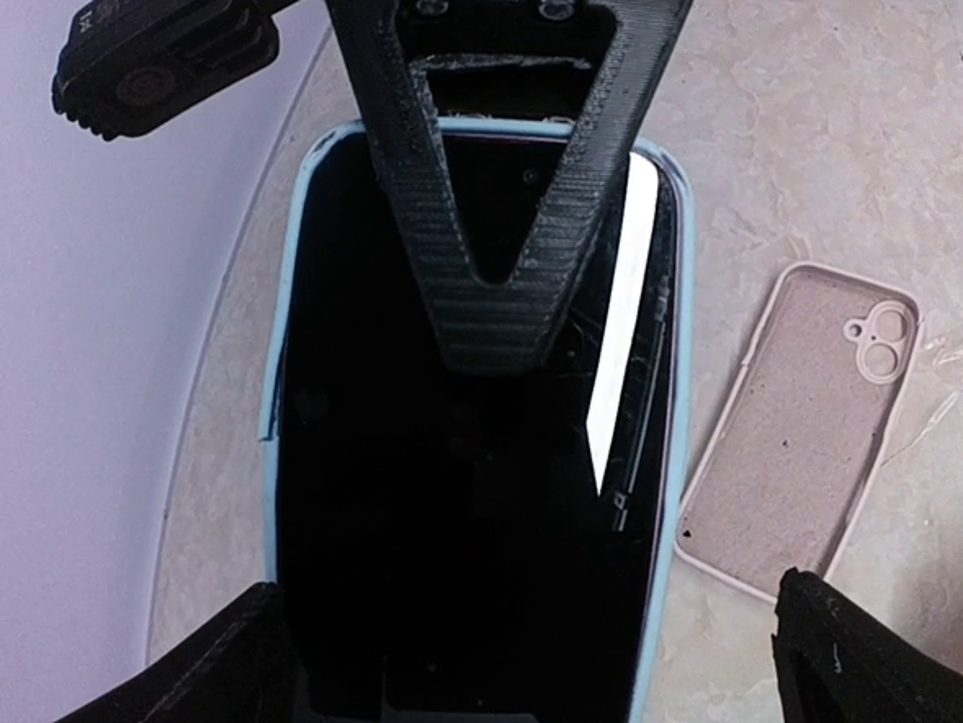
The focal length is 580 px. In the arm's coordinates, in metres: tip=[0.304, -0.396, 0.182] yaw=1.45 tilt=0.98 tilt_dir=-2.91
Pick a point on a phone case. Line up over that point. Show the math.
Phone case: pixel (775, 493)
Spot straight below the gripper: (532, 617)
Error right in the image: about 0.035 m
Error up in the image: about 0.038 m
Image right, in the arm's axes = (cos(yaw), sin(yaw)) = (cos(1.45), sin(1.45)) = (0.121, 0.993)
Image up, in the arm's axes = (-sin(yaw), cos(yaw)) = (-0.993, 0.121)
Move = error right * image right + error up * image up = 0.035 * (0.121, 0.993) + 0.038 * (-0.993, 0.121) = (-0.033, 0.039) m
Goal = tip + move = (0.304, -0.396) + (-0.033, 0.039) = (0.271, -0.357) m
Distance to move = sqrt((-0.033)^2 + 0.039^2) = 0.051 m
Already lined up (within 0.02 m)? 0.051 >= 0.02, so no
